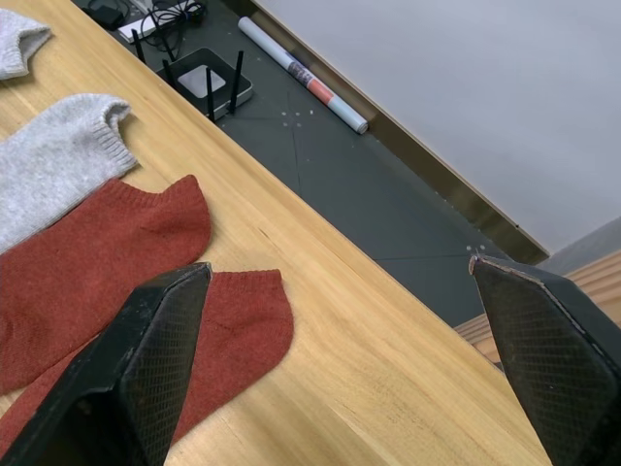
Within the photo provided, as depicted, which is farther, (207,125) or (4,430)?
(207,125)

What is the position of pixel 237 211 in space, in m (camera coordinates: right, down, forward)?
(-0.056, -0.015, 0.286)

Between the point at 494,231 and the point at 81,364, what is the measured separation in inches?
47.26

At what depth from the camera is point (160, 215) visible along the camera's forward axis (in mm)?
265

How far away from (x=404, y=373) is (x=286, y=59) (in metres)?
1.202

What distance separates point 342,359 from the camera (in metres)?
0.244

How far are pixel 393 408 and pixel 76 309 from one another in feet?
0.677

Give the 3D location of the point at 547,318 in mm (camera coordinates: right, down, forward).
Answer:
(45, 17, 71)

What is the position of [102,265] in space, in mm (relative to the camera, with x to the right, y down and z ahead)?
(-137, 23, 246)

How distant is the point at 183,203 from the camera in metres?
0.269

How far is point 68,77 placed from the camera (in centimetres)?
32.6

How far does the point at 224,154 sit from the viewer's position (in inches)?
12.23

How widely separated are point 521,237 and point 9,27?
45.00 inches

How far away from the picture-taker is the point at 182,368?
0.273ft

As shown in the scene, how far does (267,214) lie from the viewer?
0.287m

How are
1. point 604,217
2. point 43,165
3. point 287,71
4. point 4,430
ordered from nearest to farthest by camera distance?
point 4,430, point 43,165, point 604,217, point 287,71

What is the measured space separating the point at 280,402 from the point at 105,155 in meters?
0.222

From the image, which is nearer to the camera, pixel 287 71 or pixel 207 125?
pixel 207 125

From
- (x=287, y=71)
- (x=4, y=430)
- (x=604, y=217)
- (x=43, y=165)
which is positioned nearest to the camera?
(x=4, y=430)

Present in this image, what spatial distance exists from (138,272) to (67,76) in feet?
0.677

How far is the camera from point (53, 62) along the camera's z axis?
332 millimetres

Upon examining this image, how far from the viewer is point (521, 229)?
106.0cm

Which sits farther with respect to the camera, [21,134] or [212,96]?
[212,96]
